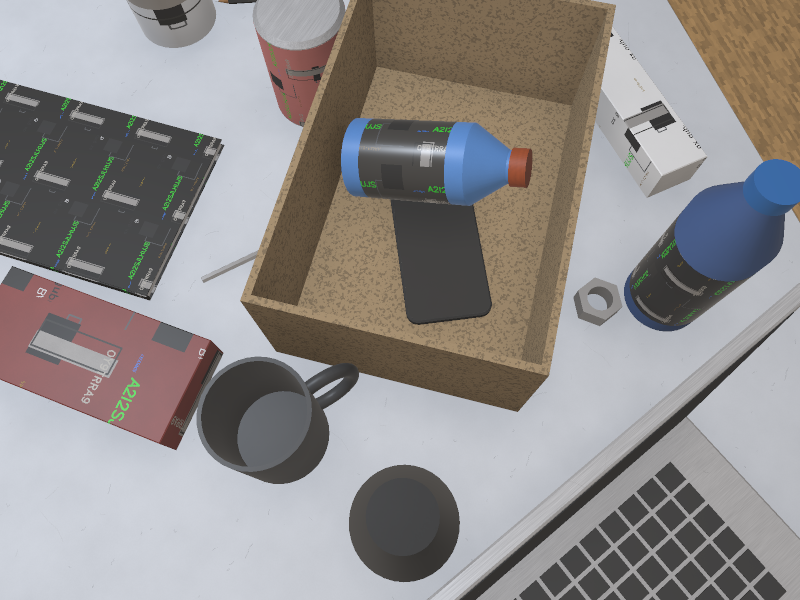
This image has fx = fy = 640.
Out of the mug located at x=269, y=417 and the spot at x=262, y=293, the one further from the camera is the mug located at x=269, y=417.
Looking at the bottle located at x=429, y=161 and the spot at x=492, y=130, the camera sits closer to the bottle located at x=429, y=161.
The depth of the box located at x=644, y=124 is 0.55 m.
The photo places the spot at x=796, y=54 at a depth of 1.73 m.
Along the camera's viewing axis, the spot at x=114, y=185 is 0.57 m out.
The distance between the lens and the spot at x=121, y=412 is 0.47 m.
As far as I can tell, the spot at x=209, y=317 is 0.53 m from the camera.
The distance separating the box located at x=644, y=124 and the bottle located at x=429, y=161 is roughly 0.20 m.
